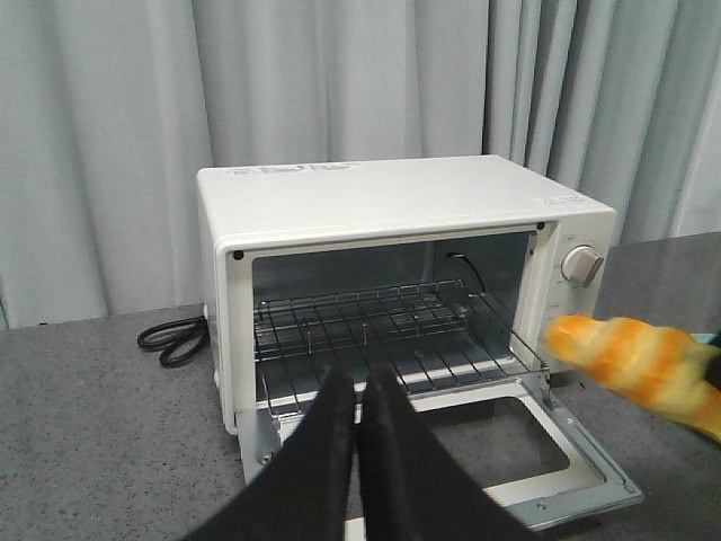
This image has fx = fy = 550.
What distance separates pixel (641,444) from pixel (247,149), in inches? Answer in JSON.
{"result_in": 20.8}
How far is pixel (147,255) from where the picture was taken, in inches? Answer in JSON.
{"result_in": 26.5}
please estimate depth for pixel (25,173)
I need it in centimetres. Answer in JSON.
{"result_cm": 58.6}
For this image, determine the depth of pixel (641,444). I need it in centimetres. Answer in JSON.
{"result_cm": 52.2}
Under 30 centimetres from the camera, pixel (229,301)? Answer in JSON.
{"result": false}
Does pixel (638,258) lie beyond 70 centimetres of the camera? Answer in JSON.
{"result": true}
